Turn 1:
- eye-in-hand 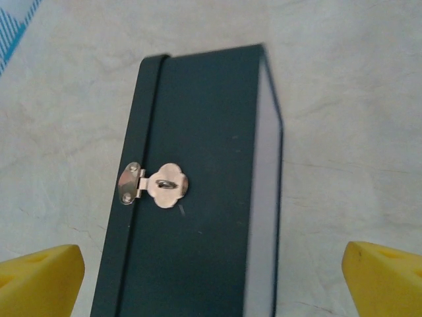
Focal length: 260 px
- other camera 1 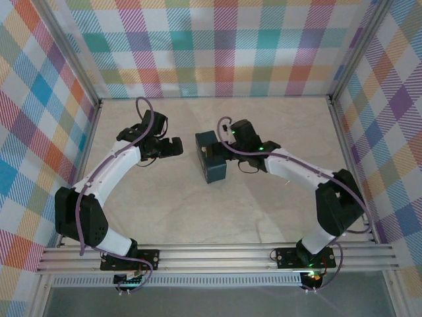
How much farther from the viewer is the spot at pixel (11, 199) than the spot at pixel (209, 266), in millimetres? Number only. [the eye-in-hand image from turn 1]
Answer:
266
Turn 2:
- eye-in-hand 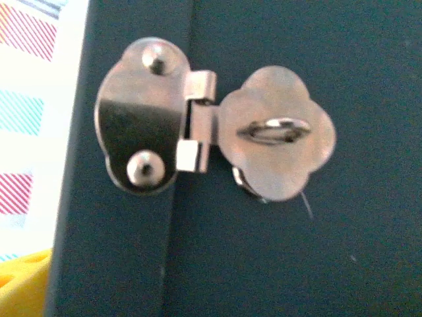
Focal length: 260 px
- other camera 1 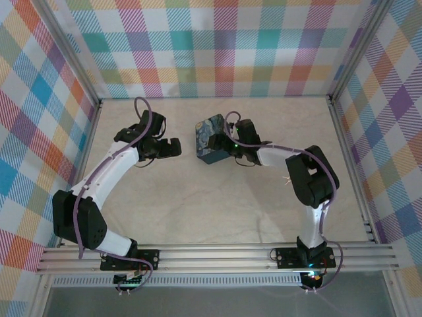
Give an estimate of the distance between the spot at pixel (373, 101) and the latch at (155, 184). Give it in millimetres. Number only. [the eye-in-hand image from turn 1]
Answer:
205
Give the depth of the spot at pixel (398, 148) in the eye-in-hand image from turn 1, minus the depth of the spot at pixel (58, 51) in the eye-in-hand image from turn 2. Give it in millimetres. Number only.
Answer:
-307
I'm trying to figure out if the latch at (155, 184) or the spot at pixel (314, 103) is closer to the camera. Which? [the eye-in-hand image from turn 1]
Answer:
latch at (155, 184)
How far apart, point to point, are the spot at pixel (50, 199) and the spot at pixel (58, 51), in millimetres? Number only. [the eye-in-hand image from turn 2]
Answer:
296
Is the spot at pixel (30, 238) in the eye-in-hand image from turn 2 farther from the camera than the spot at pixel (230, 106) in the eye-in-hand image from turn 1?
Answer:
Yes.
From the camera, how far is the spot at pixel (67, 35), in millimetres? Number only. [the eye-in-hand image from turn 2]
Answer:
485
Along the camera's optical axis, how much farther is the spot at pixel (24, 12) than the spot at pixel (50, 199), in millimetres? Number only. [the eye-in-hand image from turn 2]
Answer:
112
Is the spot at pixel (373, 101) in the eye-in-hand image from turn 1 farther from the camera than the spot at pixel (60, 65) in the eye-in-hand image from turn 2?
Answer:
No.
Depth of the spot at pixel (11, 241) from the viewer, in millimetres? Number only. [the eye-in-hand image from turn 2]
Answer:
557
